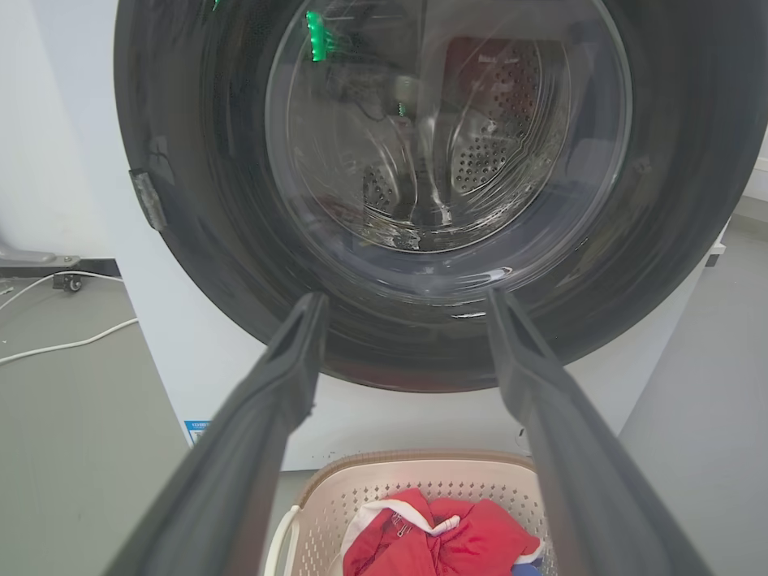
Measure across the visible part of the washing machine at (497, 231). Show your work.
Physical size ≈ 53.5 cm
Endpoints: (109, 231), (720, 231)
Size in the image = 720 − 109 = 611 px
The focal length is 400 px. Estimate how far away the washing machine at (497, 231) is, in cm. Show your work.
Distance from the camera = focal length × physical size ÷ size in the image = 400 × 53.5 ÷ 611 = 35.0 cm
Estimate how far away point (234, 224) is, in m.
0.331
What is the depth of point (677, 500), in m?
0.568
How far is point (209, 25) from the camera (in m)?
0.261
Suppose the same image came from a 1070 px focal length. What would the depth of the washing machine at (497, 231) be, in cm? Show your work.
Distance from the camera = focal length × physical size ÷ size in the image = 1070 × 53.5 ÷ 611 = 93.7 cm
